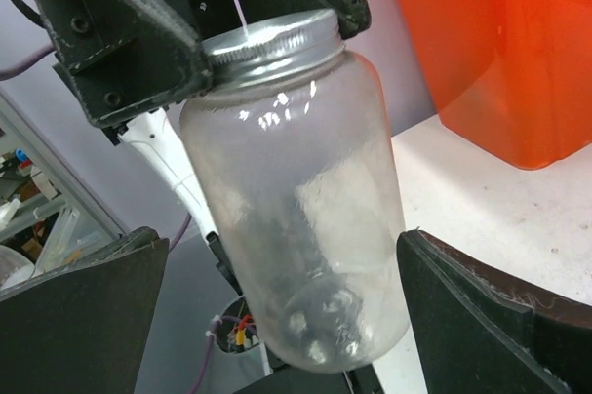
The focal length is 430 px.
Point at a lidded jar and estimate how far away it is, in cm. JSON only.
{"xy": [297, 195], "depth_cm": 13.4}
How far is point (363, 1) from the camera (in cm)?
13.8
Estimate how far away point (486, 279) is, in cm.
9.5
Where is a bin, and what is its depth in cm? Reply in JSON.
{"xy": [551, 49], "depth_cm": 46.5}
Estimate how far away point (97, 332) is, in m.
0.097
